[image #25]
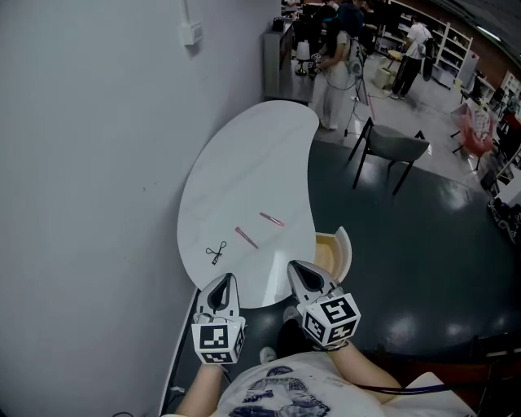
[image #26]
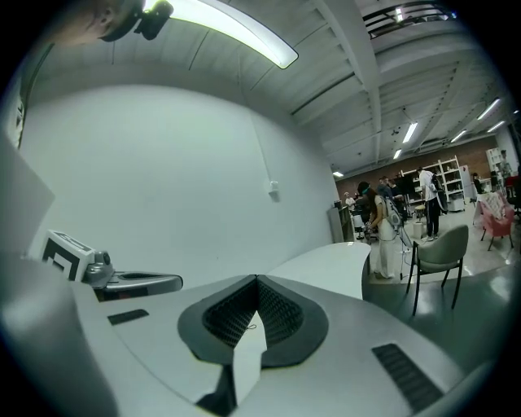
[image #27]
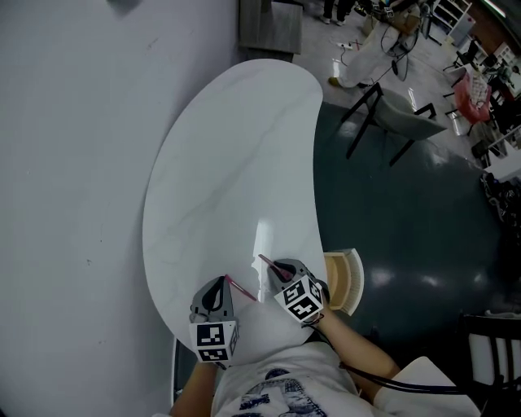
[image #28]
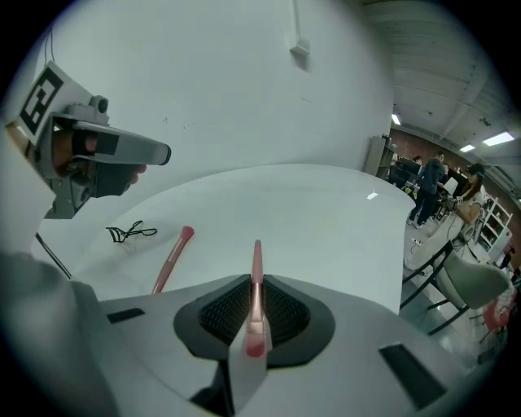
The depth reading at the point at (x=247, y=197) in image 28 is 28.8 centimetres.
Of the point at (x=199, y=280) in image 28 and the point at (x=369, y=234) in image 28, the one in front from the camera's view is the point at (x=199, y=280) in image 28.
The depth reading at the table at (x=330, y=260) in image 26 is 70.5 centimetres.
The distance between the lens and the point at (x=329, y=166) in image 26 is 214.7 centimetres.
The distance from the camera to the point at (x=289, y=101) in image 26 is 131.3 centimetres.
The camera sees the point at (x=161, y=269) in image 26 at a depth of 42.2 centimetres.
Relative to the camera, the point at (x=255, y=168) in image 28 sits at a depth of 49.8 centimetres.
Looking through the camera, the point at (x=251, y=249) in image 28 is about 16.7 centimetres away.
